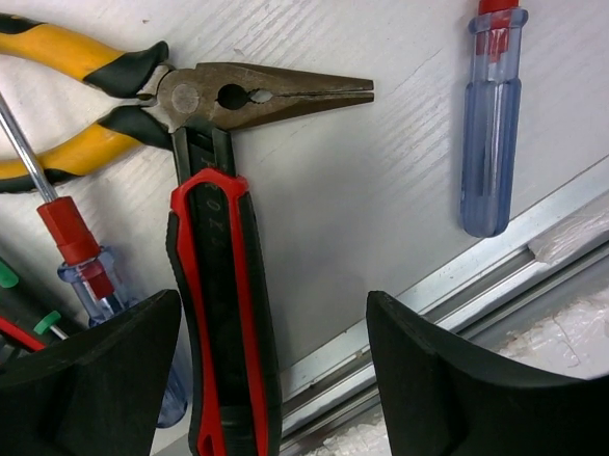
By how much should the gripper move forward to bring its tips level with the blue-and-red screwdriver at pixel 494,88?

1.4 in

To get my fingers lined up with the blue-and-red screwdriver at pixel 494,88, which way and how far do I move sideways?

2.7 in to the right

